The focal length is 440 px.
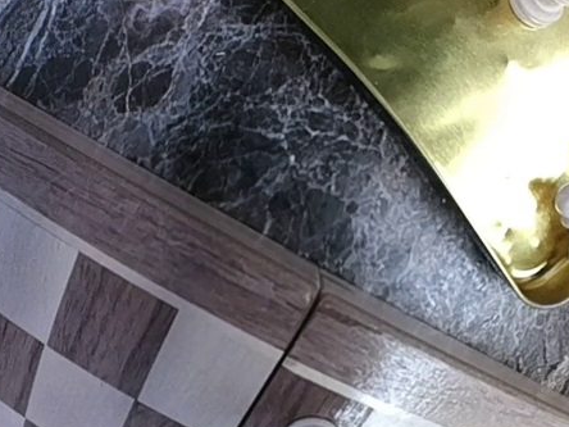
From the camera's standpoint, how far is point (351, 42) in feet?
0.376

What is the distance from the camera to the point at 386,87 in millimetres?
116

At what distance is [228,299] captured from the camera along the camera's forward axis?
0.102m

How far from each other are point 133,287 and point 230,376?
0.033 meters

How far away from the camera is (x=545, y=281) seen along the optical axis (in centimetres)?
12.0

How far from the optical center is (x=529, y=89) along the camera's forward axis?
11.5cm

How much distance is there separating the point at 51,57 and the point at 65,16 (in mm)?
14

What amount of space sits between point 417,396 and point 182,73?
4.34 inches

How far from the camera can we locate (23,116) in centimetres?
10.3

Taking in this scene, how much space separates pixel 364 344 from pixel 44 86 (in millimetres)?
122

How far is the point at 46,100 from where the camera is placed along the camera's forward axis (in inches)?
4.83

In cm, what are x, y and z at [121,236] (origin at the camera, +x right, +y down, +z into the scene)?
(-3.9, 0.5, 10.1)

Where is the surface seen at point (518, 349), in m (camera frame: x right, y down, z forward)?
(0.079, 0.045, 0.129)

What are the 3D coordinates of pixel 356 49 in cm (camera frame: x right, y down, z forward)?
(2.0, -4.5, 11.5)

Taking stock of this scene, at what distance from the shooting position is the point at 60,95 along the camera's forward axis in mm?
122

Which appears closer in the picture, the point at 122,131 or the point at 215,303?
the point at 215,303

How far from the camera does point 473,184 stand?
11.9 centimetres

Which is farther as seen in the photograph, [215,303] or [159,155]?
[159,155]

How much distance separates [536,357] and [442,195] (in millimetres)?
68

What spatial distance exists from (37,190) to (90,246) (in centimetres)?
2.1
